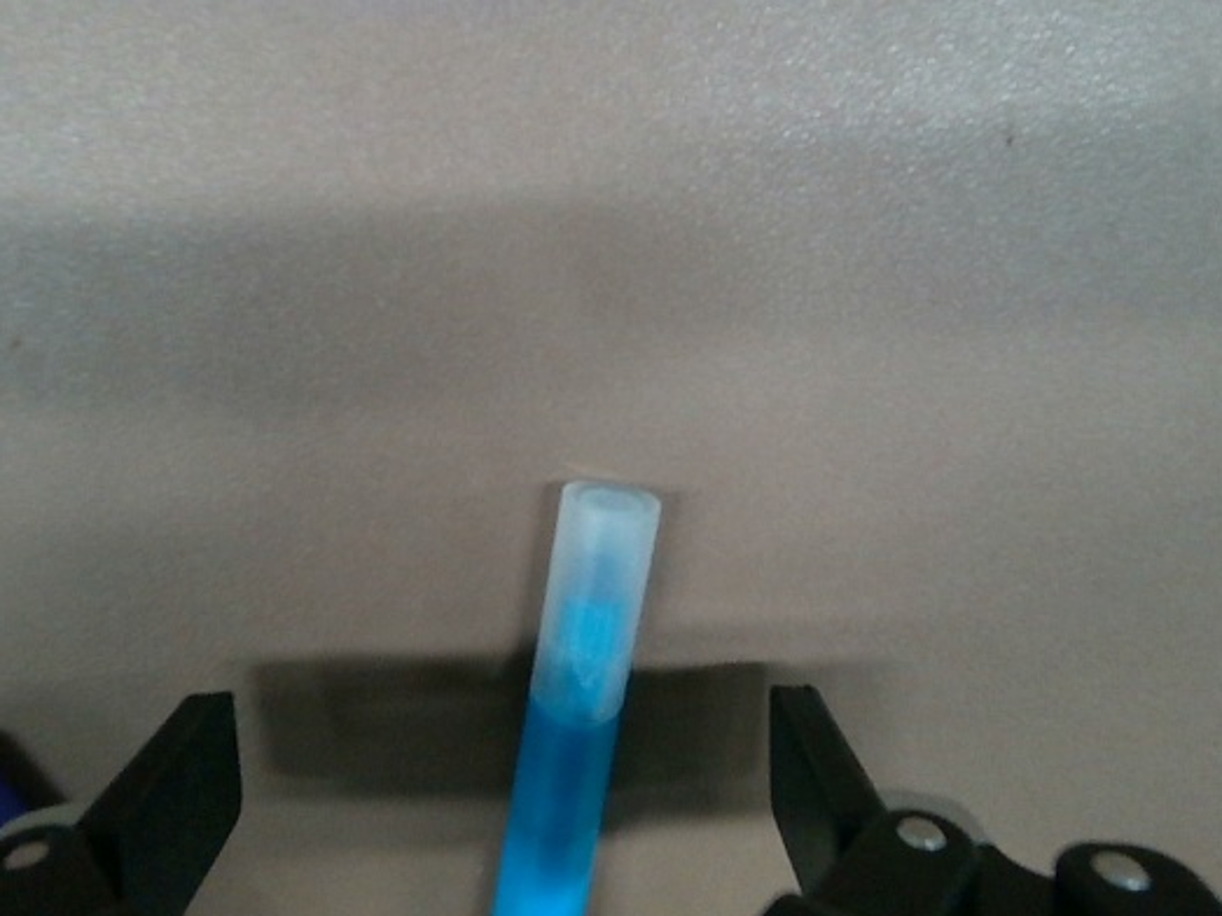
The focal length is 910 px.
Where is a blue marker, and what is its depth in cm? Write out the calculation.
Location: (573, 744)
Edge pixels: (530, 704), (620, 719)
Apparent size = √((620 − 530)² + (719 − 704)²) = 91 px
Real size ≈ 1.4 cm
Distance = focal length × real size / apparent size = 910 × 1.4 / 91 = 14.0 cm
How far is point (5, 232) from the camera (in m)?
0.136
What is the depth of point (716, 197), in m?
0.134
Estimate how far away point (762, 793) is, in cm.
15.4
